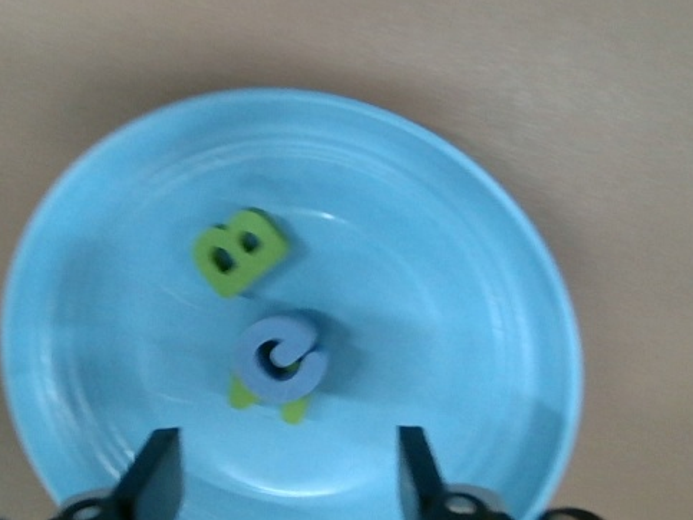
Which way and how far, horizontally and vertically, to line the fingers up with the round mid-blue plate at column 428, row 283, in centimetres?
=> 4.6 centimeters right, 4.5 centimeters up
If we only count the gripper's forward direction, how far is the round mid-blue plate from the fingertips, in centimetres?
=> approximately 2.9 centimeters
